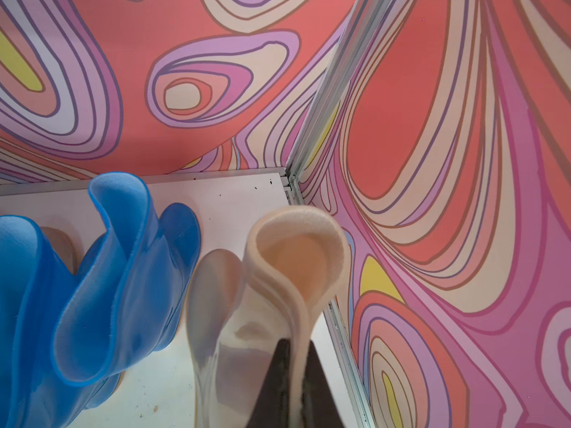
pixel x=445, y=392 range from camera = 31cm
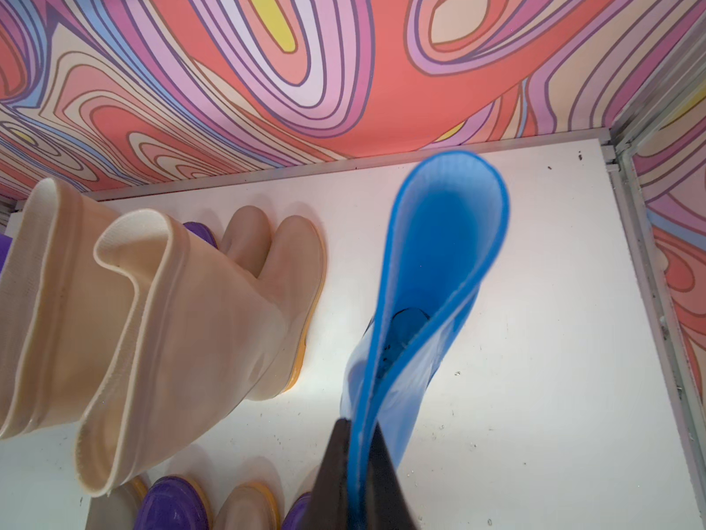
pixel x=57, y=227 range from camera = 22cm
